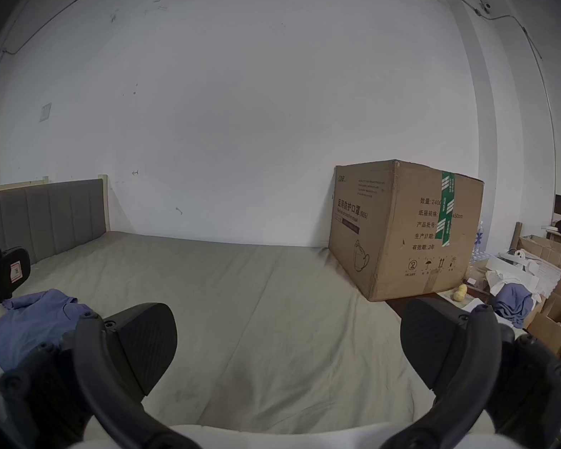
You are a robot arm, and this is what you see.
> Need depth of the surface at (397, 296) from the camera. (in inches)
25.8
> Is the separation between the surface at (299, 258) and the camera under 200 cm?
Yep
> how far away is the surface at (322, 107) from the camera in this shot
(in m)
1.047
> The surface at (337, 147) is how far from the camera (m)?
1.110
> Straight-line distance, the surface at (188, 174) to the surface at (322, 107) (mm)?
886
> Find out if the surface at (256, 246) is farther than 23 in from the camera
Yep
